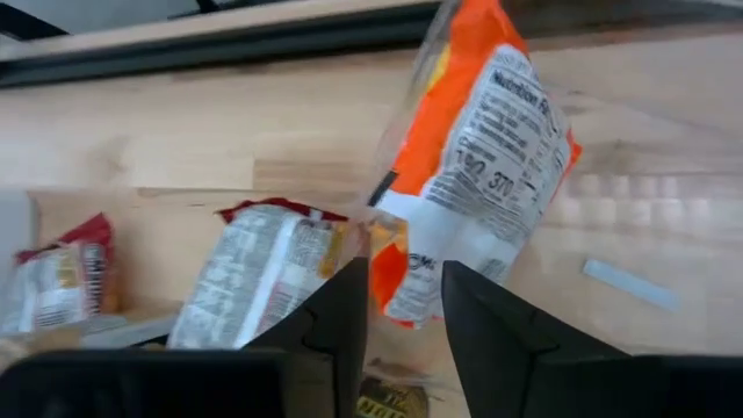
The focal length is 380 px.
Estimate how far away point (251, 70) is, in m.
0.286
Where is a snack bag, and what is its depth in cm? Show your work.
Pixel: (489, 155)
Endpoints: (405, 324), (524, 44)
Span in the image = √((524 - 405)² + (324 - 44)²) = 304 px
Actual span ≈ 9.7 cm
Depth = focal length · actual span / span in the image = 380 · 9.7 / 304 = 12.1 cm
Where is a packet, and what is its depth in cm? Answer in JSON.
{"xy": [60, 290], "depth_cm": 28.3}
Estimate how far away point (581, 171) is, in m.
0.213
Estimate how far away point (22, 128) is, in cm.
36.4
